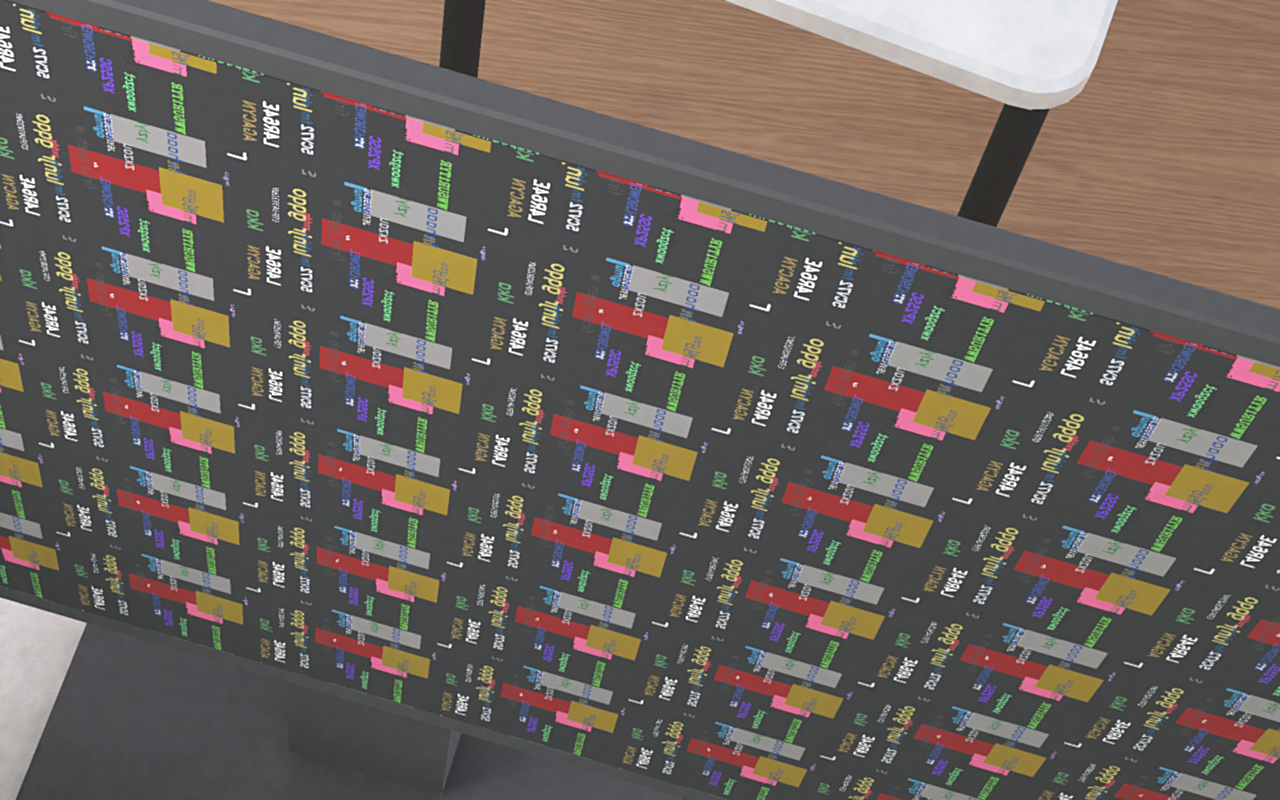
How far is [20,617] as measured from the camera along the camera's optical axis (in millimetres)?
924

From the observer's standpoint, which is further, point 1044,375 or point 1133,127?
point 1133,127

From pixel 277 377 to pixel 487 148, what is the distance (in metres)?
0.133

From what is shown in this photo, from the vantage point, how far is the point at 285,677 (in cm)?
81.5

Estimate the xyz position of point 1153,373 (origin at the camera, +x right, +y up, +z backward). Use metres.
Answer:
(0.105, 0.005, -0.535)

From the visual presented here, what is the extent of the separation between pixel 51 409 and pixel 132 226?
0.112 meters

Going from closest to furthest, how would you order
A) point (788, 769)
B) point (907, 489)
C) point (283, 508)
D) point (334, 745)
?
1. point (907, 489)
2. point (283, 508)
3. point (788, 769)
4. point (334, 745)

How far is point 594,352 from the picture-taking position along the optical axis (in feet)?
1.928

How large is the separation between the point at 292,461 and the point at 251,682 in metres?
0.252

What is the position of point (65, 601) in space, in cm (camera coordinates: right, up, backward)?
(-17.7, -6.2, -80.6)

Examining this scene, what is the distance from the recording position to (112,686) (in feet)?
2.970

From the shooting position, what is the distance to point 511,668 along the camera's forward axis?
759 mm

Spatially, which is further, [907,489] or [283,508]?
[283,508]

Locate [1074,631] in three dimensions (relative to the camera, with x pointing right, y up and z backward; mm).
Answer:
(107, -57, -645)

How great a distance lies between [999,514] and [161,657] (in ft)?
1.321

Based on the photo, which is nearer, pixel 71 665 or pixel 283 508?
pixel 283 508

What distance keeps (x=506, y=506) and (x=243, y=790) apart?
0.270 m

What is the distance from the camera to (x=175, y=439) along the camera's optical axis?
685 millimetres

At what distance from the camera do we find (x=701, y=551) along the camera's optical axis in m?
0.661

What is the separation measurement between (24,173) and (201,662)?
358mm

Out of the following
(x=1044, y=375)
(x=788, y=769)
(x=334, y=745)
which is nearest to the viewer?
(x=1044, y=375)

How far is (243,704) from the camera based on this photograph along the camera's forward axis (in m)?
0.908

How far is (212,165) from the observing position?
22.09 inches
